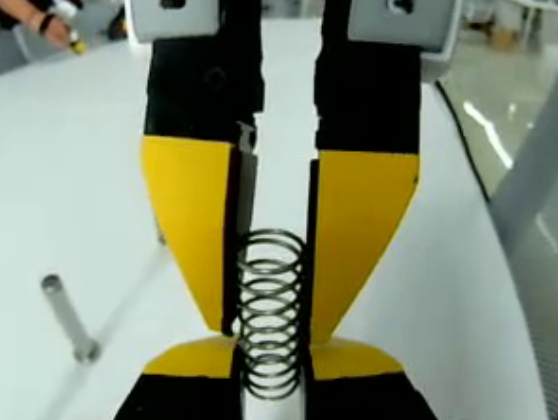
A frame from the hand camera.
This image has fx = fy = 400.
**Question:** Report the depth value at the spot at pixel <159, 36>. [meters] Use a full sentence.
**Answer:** From the lens, the spot at pixel <159, 36> is about 0.079 m away.

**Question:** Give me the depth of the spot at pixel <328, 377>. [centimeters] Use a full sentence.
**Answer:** Along the camera's viewing axis, the spot at pixel <328, 377> is 8.9 cm out.

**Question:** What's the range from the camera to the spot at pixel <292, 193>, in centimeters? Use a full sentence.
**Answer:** The spot at pixel <292, 193> lies at roughly 35.2 cm from the camera.

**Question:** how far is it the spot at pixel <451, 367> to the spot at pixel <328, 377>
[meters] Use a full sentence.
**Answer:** The actual distance between the spot at pixel <451, 367> and the spot at pixel <328, 377> is close to 0.142 m.

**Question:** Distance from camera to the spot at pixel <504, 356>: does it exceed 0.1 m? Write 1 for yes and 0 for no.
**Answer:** 1

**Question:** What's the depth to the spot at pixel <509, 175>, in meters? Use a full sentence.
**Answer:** From the viewpoint of this photo, the spot at pixel <509, 175> is 0.300 m away.

